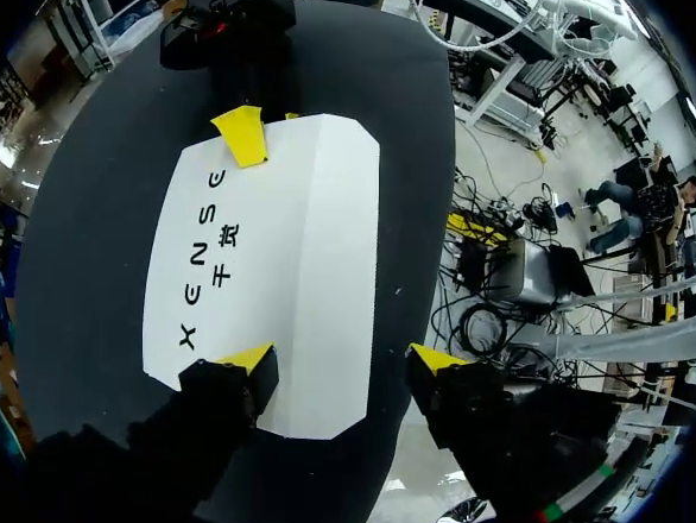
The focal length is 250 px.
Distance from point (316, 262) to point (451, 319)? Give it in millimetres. Just about 909 millimetres.
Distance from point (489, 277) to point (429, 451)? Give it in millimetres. Just about 841 millimetres.
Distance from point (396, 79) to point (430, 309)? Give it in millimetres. Just about 296 millimetres.
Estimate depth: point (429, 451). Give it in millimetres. 876 millimetres from the camera.
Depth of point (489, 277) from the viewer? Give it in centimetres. I'd say 91.4 centimetres.
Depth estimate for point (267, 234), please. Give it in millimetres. Its depth is about 130 millimetres.
